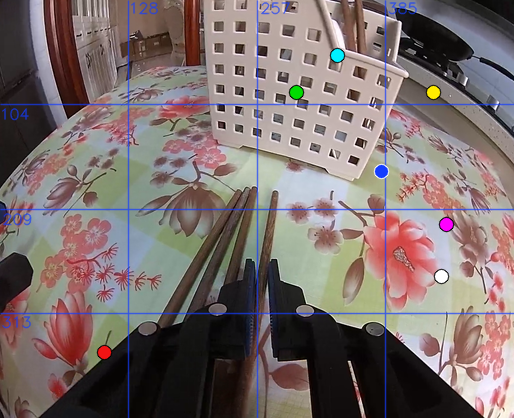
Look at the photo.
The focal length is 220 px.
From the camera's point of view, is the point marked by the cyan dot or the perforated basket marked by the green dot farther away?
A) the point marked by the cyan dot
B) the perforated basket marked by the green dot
B
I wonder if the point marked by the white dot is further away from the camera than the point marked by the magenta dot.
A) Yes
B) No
B
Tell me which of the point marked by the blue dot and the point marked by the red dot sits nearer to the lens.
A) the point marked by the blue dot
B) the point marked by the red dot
B
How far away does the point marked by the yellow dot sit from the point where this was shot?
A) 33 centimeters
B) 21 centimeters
A
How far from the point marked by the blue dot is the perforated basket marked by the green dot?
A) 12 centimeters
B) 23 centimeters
A
